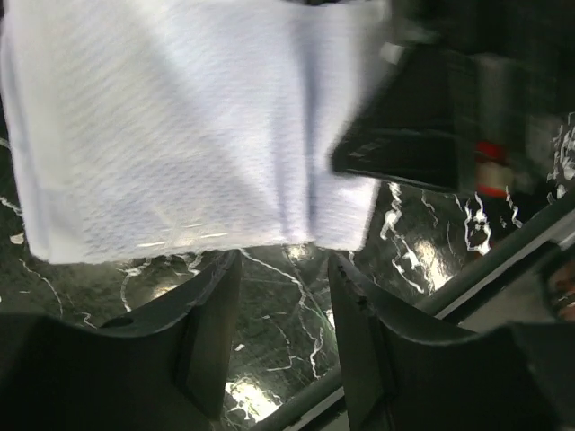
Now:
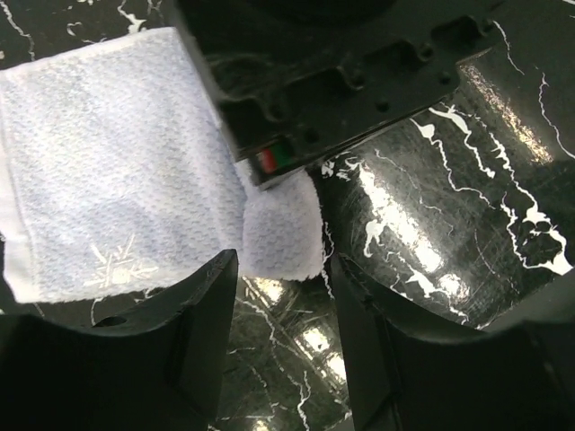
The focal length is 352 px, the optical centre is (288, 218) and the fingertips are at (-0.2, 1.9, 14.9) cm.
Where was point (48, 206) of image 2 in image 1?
[100, 156]
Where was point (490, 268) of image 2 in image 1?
[451, 249]
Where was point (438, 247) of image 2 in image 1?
[427, 235]
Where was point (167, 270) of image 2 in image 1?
[235, 236]
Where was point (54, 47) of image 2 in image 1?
out of view
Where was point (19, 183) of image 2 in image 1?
[67, 123]
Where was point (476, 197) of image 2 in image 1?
[453, 199]
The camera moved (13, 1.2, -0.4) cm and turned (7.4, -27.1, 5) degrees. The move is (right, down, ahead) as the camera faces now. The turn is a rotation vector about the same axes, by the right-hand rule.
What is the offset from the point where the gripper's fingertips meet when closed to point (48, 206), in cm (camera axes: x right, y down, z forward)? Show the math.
Match in image 1: (100, 156)
Lens distortion: small
With the camera's turn undone = (100, 156) rotated by (-7.4, 27.1, -5) degrees = (281, 215)
Shift in x = 281 − 48 = 233 px
Pixels from centre = 281 − 288 = -7 px
Depth = (focal length × move right − pixels from centre × move ahead) / shift = (352 × 13 − (-7) × (-0.4)) / 233 = (4576 − 2.8) / 233 = 4573.2 / 233 = 19.6 cm
Right of the camera ≈ -13.6 cm
Down from the camera ≈ -0.7 cm
From the fingertips = (right, down, depth) − fingertips = (-13.6, -0.7, 19.6) − (-0.2, 1.9, 14.9) = (-13.4, -2.6, 4.7) cm
Between the fingers? no
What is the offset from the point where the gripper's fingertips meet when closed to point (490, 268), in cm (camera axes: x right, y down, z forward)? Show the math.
Match in image 1: (451, 249)
Lens distortion: small
With the camera's turn undone = (451, 249) rotated by (-7.4, 27.1, -5) degrees = (753, 291)
Shift in x = 753 − 490 = 263 px
Pixels from centre = 753 − 288 = 465 px
Depth = (focal length × move right − pixels from centre × move ahead) / shift = (352 × 13 − 465 × (-0.4)) / 263 = (4576 − (-186)) / 263 = 4762 / 263 = 18.1 cm
Right of the camera = (x − centre x) × depth / focal length = (490 − 288) × 18.1 / 352 = 10.4 cm
Down from the camera = (y − centre y) × depth / focal length = (268 − 218) × 18.1 / 352 = 2.6 cm
From the fingertips = (right, down, depth) − fingertips = (10.4, 2.6, 18.1) − (-0.2, 1.9, 14.9) = (10.6, 0.7, 3.2) cm
Between the fingers? no
